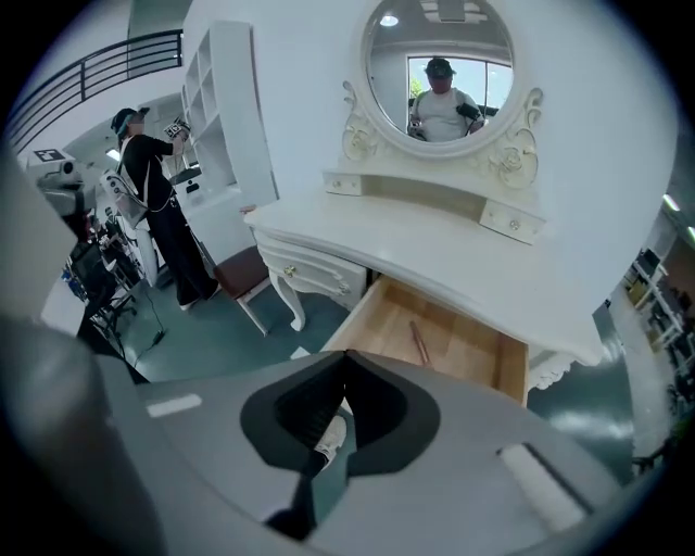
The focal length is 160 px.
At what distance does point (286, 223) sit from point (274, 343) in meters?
0.834

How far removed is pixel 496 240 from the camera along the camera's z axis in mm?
325

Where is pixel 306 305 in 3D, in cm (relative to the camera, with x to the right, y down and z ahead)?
(-29.2, 21.8, 114.8)

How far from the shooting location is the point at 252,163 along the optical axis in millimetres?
832

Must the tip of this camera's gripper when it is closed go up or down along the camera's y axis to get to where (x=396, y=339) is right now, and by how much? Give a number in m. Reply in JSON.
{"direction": "down", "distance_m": 0.079}

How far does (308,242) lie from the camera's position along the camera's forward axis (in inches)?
14.31

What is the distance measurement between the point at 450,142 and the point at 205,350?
1690 millimetres

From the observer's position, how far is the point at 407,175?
43.0cm

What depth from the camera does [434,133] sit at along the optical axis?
38.9cm

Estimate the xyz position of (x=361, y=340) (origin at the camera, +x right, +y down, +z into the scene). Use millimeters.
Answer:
(28, 133, 321)

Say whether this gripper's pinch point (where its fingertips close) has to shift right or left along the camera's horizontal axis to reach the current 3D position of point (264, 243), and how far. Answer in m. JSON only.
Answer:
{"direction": "left", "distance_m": 0.231}

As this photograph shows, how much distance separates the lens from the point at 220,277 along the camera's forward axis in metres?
0.806

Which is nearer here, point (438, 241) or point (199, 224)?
point (438, 241)

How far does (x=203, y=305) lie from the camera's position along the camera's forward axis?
1154 mm

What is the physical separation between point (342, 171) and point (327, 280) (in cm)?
40.0

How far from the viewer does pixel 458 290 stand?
0.752 ft

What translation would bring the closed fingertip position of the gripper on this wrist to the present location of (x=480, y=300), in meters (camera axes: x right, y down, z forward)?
(0.214, -0.014, 0.106)

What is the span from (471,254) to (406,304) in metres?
0.183

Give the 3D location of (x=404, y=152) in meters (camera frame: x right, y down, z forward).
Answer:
(0.193, -0.415, 0.461)

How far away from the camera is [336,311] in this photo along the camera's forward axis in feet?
3.637

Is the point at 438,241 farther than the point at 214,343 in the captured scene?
No

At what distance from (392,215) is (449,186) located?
0.182 m

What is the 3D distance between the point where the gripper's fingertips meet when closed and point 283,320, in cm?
107.9

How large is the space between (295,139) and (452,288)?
3.232 feet

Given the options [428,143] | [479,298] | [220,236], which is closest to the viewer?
[479,298]

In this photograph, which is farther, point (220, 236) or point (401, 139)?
point (220, 236)

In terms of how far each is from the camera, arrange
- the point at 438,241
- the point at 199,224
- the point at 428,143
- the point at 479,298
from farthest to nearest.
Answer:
the point at 199,224 > the point at 428,143 > the point at 438,241 > the point at 479,298
